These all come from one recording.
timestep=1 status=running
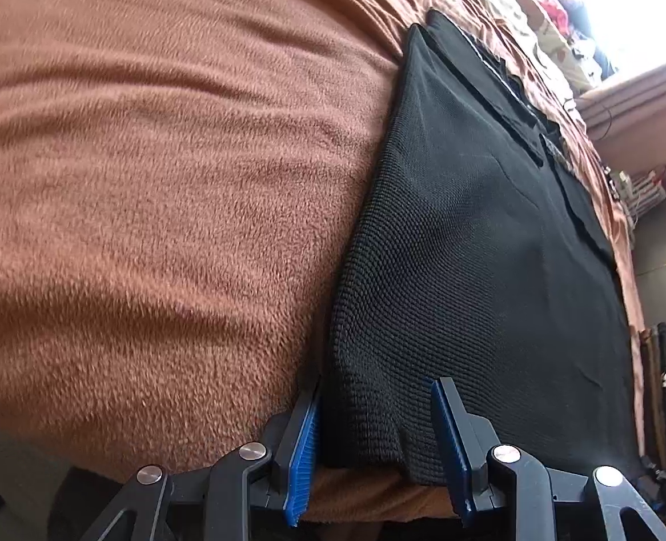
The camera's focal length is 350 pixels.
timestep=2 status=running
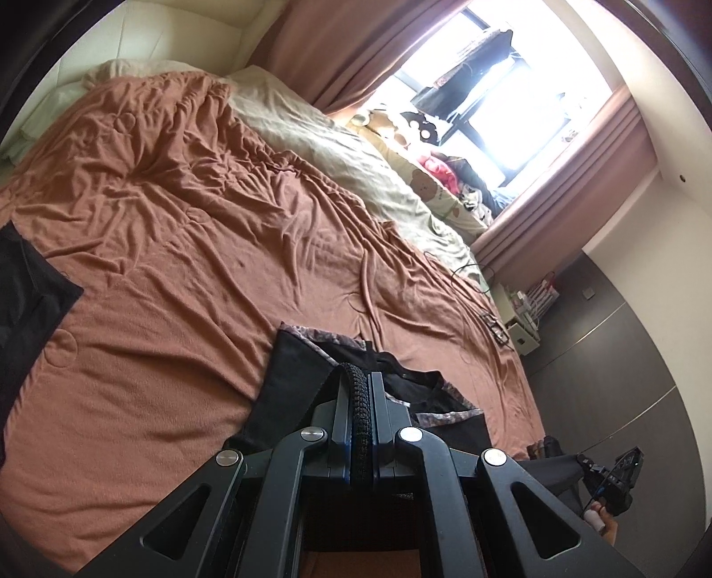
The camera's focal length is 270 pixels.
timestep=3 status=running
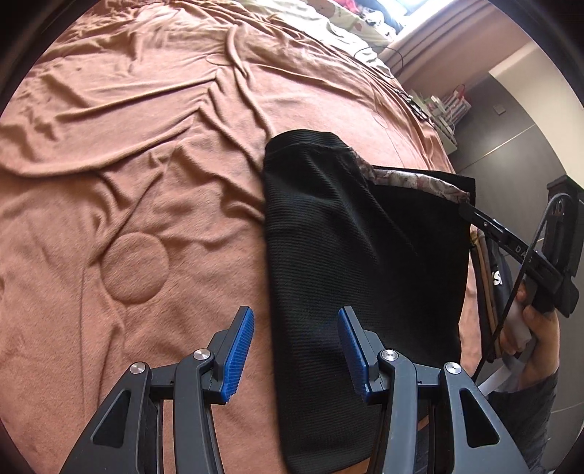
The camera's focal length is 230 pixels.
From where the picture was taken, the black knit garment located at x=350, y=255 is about 19.1 cm away.
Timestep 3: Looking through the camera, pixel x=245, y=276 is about 17.4 cm away.
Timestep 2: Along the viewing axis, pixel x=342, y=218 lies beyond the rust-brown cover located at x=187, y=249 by 36.1 cm.
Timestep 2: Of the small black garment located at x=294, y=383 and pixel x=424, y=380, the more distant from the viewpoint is pixel x=424, y=380.
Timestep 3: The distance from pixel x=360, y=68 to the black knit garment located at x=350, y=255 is 62.4 cm.
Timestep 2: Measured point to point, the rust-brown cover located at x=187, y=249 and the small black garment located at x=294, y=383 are 29.5 cm apart.
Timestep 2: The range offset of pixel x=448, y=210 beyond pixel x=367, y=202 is 73.1 cm.
